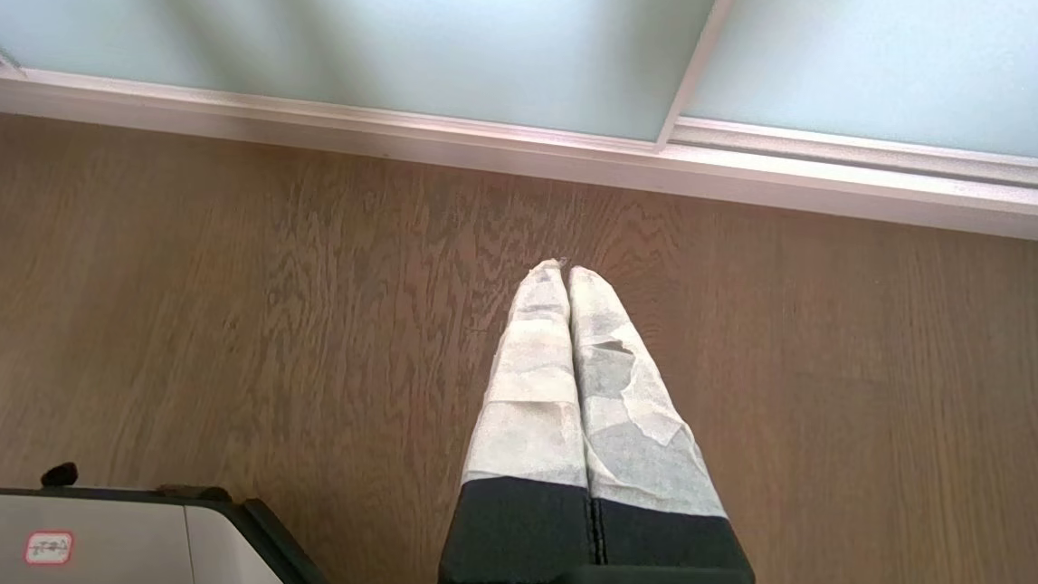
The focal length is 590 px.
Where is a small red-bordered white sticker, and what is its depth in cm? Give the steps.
Position in the image: (50, 543)
Endpoints: (25, 547), (71, 547)
Size in pixels = 71 - 25 = 46 px
Physical size ≈ 3.3 cm
Distance = focal length · physical size / size in pixels = 590 · 3.3 / 46 = 42.3 cm
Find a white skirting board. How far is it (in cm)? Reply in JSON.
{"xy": [943, 202], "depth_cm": 72.7}
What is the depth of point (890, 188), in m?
0.712
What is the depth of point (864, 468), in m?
0.701
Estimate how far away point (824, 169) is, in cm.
70.3
